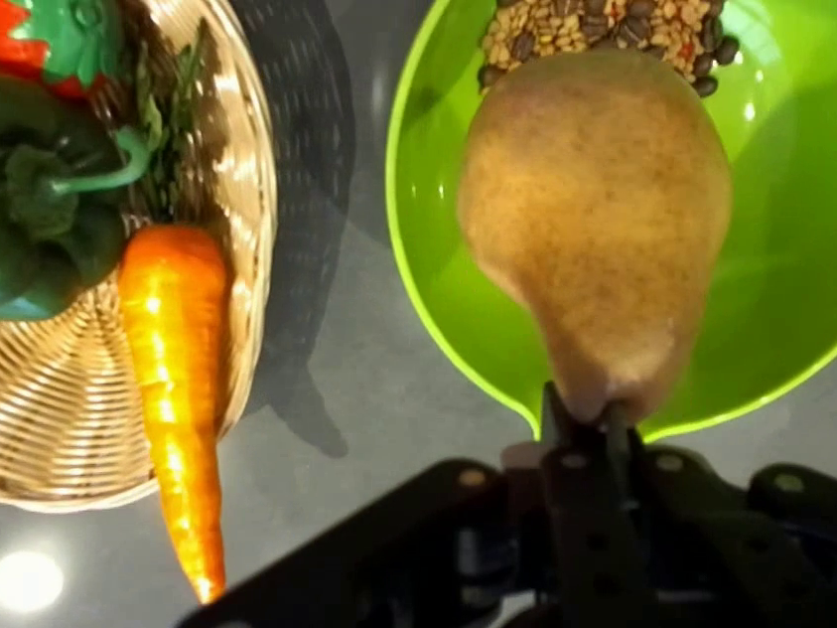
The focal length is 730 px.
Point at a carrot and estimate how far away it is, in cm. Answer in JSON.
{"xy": [171, 281], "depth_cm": 25.4}
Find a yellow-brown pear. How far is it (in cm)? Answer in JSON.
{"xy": [595, 175], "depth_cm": 14.8}
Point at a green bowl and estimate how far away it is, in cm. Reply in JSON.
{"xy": [833, 105], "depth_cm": 27.6}
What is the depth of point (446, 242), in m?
0.28
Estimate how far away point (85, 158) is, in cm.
24.6
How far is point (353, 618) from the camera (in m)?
0.09
